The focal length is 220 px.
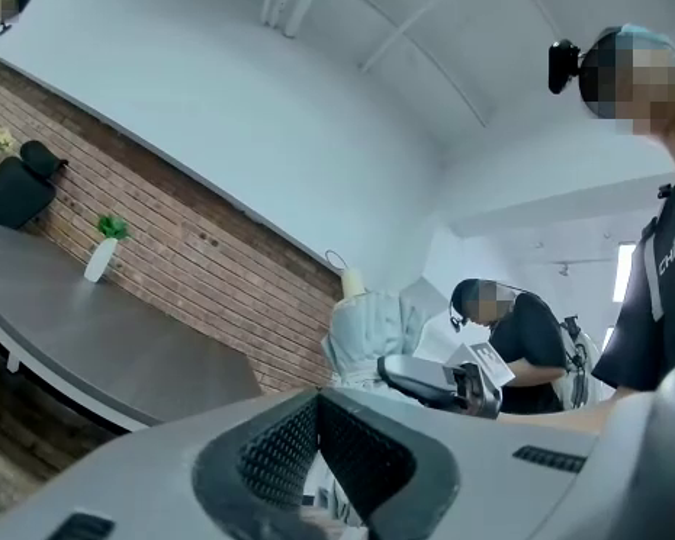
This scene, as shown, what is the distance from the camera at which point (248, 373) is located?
31.91 inches

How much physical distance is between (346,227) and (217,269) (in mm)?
782

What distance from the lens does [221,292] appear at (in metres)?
1.064

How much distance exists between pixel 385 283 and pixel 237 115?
1374 mm

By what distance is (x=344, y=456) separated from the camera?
7.8cm

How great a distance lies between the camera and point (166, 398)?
335 millimetres

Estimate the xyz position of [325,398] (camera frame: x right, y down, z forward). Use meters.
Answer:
(-0.005, 0.060, 0.092)

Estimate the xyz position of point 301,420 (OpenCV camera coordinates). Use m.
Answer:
(-0.015, 0.066, 0.083)

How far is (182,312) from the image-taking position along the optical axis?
950mm

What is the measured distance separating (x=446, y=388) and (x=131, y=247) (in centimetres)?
133.4

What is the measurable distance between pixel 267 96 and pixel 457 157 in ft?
5.431

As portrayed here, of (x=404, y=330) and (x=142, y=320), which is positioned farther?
(x=142, y=320)

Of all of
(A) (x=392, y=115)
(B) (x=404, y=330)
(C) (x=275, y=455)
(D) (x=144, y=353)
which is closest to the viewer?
(C) (x=275, y=455)

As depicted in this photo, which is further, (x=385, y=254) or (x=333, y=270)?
(x=385, y=254)

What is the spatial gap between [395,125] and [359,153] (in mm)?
585

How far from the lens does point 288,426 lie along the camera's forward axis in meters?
0.075

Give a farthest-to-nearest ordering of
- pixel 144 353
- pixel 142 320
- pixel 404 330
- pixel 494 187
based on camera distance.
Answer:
pixel 494 187
pixel 142 320
pixel 144 353
pixel 404 330

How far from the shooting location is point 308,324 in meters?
1.303

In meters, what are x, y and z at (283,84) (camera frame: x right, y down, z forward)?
(-0.330, -1.232, 1.191)

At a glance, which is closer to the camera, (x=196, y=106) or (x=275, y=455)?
(x=275, y=455)

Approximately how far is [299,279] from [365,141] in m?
1.091

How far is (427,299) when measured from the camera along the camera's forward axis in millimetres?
1446

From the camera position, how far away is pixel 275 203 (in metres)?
1.114
